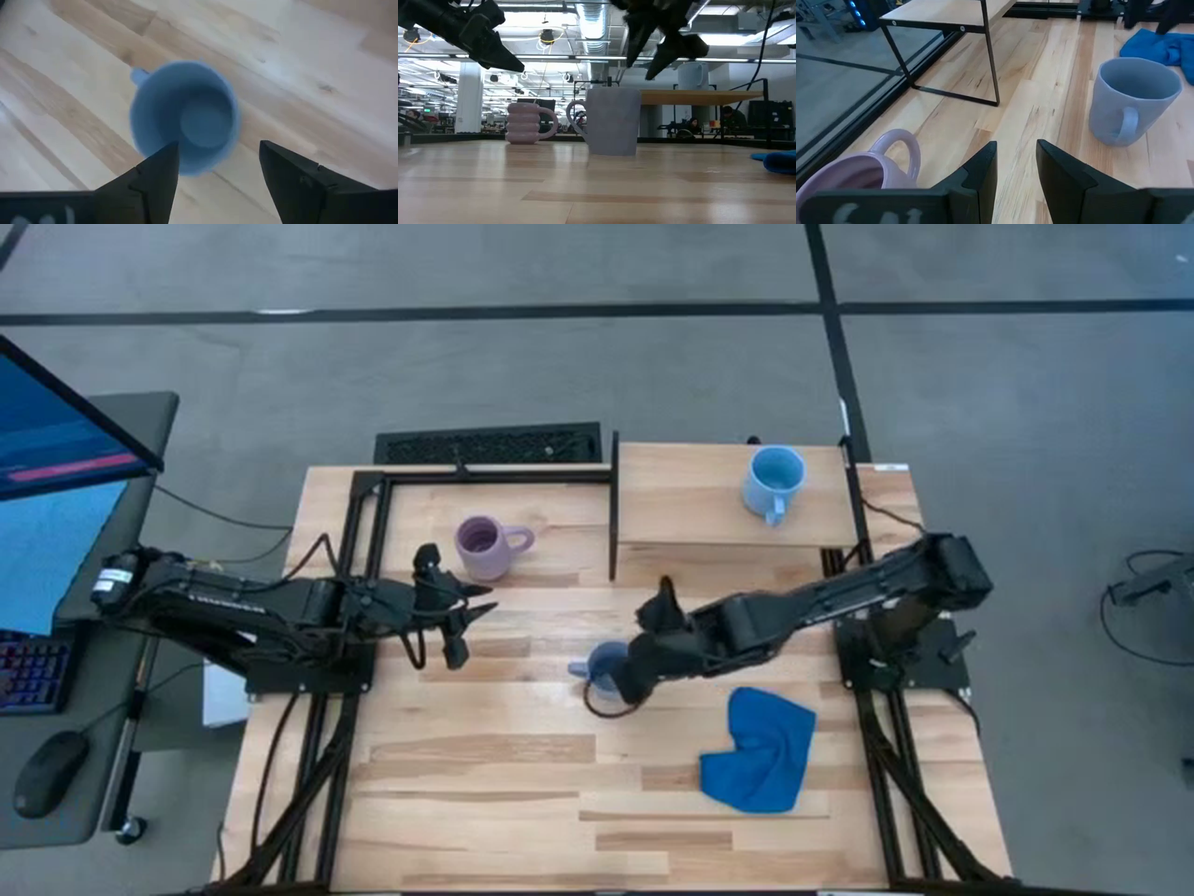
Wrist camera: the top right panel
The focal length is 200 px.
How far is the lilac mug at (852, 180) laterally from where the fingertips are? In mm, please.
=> 155 millimeters to the left.
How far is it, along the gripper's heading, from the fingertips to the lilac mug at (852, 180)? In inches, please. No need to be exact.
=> About 3 inches.
